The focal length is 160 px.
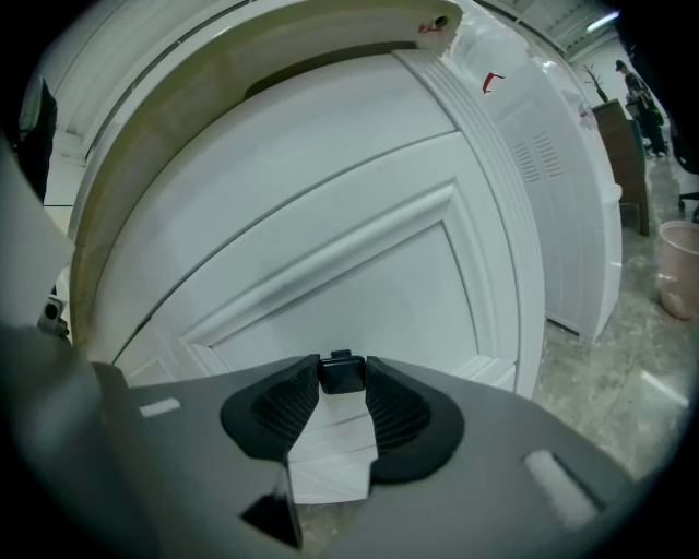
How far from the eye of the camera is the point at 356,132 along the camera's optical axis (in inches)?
18.48

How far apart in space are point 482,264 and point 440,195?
0.323 m

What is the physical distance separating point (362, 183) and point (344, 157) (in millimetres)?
112

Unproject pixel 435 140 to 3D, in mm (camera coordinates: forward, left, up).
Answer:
(471, -336, 515)

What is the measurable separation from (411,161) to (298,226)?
0.458 m

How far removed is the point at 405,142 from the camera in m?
0.476

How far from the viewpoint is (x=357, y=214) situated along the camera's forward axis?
1.703ft

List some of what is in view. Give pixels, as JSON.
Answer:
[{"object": "black knob", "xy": [341, 375]}]

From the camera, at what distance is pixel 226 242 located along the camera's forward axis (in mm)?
529

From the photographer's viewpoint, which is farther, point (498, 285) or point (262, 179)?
point (498, 285)

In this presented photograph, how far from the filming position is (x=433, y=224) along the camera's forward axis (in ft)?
1.733

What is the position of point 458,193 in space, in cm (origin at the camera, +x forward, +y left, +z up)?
(50.8, -41.8, 31.0)

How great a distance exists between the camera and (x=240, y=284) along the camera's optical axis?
545 millimetres

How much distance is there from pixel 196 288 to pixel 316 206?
60.3cm

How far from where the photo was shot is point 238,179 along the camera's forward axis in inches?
19.40

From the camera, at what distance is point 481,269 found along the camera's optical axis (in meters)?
0.558

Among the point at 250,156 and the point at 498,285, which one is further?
the point at 498,285
